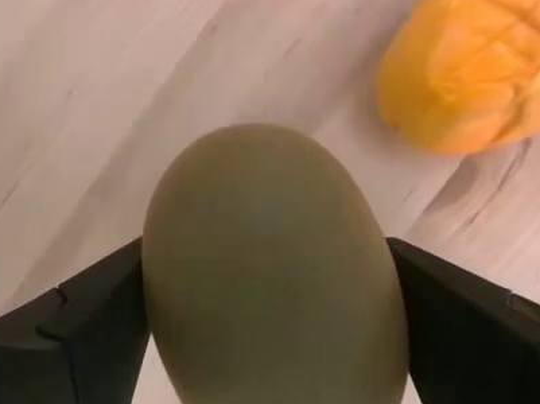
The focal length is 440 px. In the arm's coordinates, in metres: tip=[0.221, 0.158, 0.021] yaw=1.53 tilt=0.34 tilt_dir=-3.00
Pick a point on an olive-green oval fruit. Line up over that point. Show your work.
Olive-green oval fruit: pixel (274, 291)
Spot straight below the gripper: (277, 251)
Error right in the picture ≈ -0.002 m
Error up in the picture ≈ -0.002 m
Picture right, in the arm's axes = (cos(yaw), sin(yaw)) = (cos(1.53), sin(1.53)) = (0.041, 0.999)
Picture up, in the arm's axes = (-sin(yaw), cos(yaw)) = (-0.999, 0.041)
Move = error right · picture right + error up · picture up = -0.002 · (0.041, 0.999) + (-0.002) · (-0.999, 0.041) = (0.002, -0.002) m
Goal = tip + move = (0.221, 0.158) + (0.002, -0.002) = (0.223, 0.156) m
Length of the move = √(0.002² + (-0.002)²) = 0.003 m
Lined up to begin with (within 0.02 m)? 0.003 < 0.02, so yes
